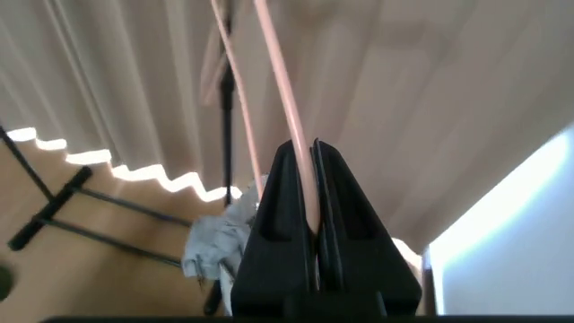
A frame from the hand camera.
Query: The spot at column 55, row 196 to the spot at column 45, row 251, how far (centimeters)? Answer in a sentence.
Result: Measured in 3D, the distance from the spot at column 55, row 196 to the spot at column 45, row 251 is 20.8 centimeters.
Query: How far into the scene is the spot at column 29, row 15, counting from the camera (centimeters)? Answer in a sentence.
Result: From the lens, the spot at column 29, row 15 is about 76.2 centimeters away.
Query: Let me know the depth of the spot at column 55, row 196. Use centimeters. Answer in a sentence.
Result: The estimated depth of the spot at column 55, row 196 from the camera is 108.6 centimeters.
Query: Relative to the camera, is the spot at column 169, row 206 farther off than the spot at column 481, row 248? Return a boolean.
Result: true
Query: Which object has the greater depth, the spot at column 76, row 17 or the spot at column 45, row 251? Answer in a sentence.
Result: Of the pair the spot at column 76, row 17 and the spot at column 45, row 251, the one farther out is the spot at column 45, row 251.
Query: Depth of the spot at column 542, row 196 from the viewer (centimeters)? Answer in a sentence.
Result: The distance between the lens and the spot at column 542, row 196 is 70.9 centimeters.
